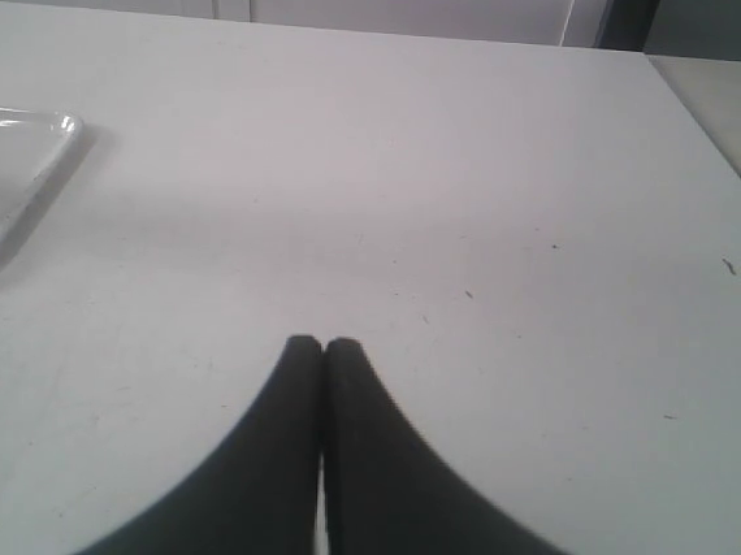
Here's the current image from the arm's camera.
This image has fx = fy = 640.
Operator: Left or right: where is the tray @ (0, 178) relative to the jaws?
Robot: left
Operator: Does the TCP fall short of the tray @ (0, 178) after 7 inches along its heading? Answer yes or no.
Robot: yes
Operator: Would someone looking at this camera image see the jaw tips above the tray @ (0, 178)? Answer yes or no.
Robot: no
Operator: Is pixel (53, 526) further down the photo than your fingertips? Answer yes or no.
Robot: yes
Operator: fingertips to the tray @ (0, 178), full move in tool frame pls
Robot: left: 8.4 inches / down: 2.3 inches / forward: 12.6 inches
